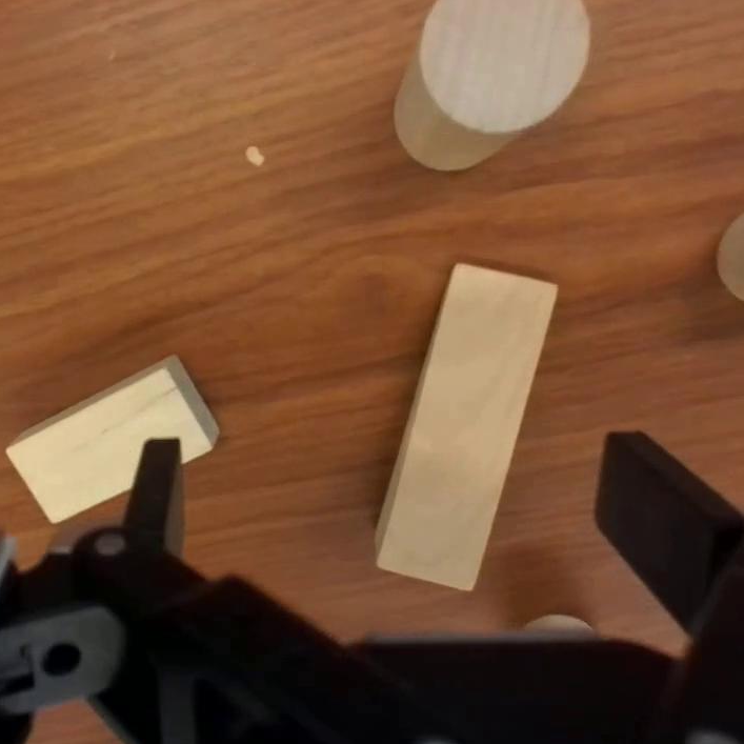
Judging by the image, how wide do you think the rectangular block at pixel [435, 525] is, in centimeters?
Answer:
Around 3.2 centimeters
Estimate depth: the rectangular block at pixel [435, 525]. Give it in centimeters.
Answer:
Around 23.9 centimeters
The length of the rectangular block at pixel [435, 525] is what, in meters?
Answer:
Around 0.098 meters
